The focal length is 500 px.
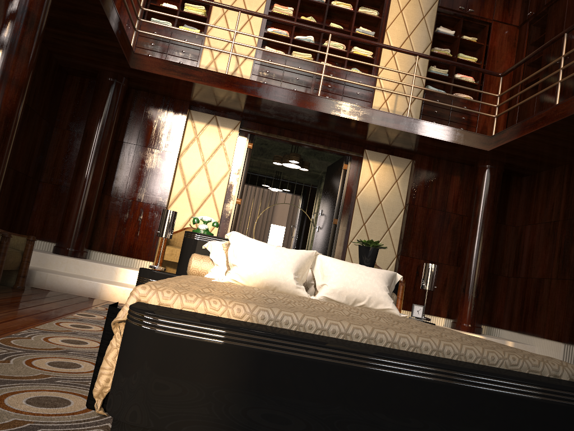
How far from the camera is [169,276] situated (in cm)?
306

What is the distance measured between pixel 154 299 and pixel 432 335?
2.96 feet

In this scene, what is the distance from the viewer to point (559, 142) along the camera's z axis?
4.69 metres

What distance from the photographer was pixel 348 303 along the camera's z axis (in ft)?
8.80

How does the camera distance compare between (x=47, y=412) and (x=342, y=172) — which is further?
(x=342, y=172)

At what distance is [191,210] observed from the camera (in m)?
5.58

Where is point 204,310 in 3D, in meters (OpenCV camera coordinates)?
(-0.24, 0.28, 1.46)

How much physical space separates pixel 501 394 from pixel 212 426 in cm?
75

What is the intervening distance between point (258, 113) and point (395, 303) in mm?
3023

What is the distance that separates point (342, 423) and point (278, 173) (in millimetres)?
6569

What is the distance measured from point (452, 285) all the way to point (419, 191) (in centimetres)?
116

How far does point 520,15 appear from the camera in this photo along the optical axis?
6.38 metres

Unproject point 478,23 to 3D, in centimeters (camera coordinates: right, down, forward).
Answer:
(247, -248, 642)

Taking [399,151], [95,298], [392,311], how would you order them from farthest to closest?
1. [399,151]
2. [95,298]
3. [392,311]

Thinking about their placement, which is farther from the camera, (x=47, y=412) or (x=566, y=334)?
(x=566, y=334)

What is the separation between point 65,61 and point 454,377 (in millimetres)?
5058

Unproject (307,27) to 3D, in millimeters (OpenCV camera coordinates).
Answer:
(214, -1966, 5211)

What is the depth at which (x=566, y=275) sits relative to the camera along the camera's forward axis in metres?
4.88

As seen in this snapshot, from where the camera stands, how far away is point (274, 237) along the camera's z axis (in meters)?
7.59

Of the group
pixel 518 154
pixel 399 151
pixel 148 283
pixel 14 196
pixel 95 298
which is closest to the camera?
pixel 148 283

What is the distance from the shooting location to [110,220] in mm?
5353

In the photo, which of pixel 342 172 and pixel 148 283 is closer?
pixel 148 283

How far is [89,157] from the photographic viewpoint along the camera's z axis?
502 centimetres
